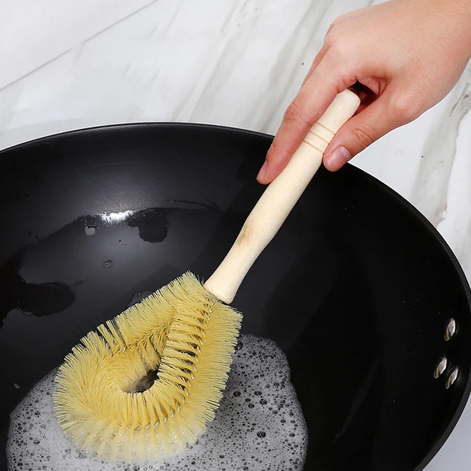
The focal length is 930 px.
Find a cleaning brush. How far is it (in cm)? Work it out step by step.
Position in the image: (176, 337)
Edges: (91, 449), (356, 96)
Span in pixels = sqrt((356 - 91)^2 + (449 - 96)^2) = 441 px
Real span: about 25.6 cm
Depth = focal length * real span / span in pixels = 930 * 25.6 / 441 = 54.0 cm
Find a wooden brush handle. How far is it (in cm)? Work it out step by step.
Position in the image: (280, 199)
Edges: (215, 295), (351, 92)
Span in pixels = sqrt((351 - 215)^2 + (295 - 92)^2) = 244 px
Real span: about 13.9 cm
Depth = focal length * real span / span in pixels = 930 * 13.9 / 244 = 53.0 cm
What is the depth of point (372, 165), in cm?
69.8
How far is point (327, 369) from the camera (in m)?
0.571
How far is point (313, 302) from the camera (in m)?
0.594
